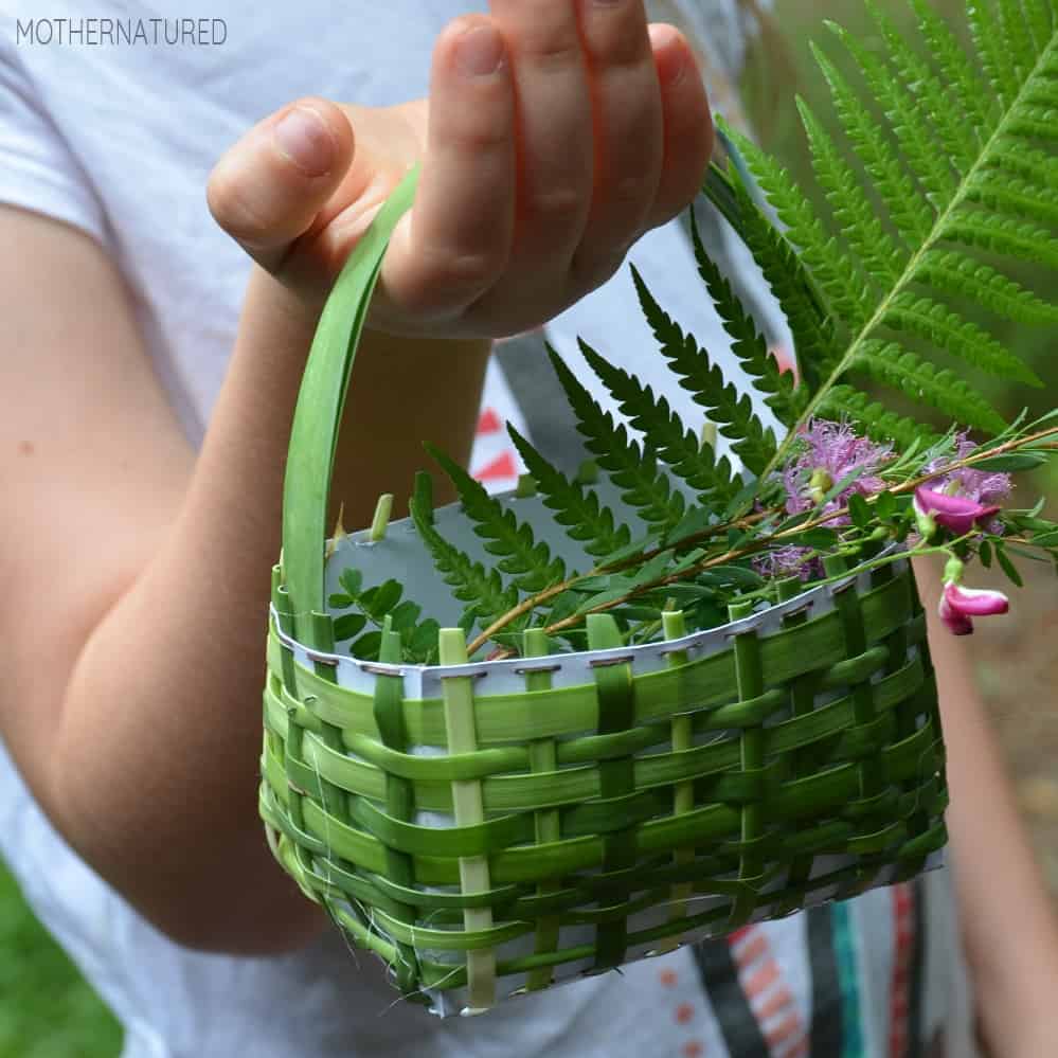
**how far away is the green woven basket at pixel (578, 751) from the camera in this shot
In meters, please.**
0.357 meters.

